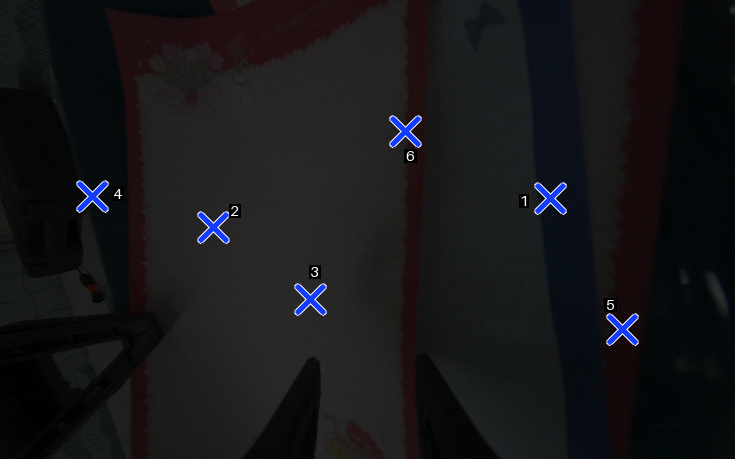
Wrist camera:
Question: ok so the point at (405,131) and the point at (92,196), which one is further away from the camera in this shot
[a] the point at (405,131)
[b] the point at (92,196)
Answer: [b]

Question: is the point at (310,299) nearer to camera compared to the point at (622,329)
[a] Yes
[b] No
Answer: [b]

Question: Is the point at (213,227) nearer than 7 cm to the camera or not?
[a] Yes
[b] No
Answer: [b]

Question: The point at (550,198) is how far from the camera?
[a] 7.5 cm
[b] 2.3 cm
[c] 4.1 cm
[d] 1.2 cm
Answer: [a]

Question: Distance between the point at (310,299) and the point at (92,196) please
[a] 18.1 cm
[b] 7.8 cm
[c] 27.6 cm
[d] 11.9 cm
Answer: [d]

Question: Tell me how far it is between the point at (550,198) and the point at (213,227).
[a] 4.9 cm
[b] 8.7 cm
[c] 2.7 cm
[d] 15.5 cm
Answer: [d]

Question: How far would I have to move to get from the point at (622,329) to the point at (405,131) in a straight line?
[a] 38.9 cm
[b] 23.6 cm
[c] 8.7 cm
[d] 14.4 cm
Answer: [c]

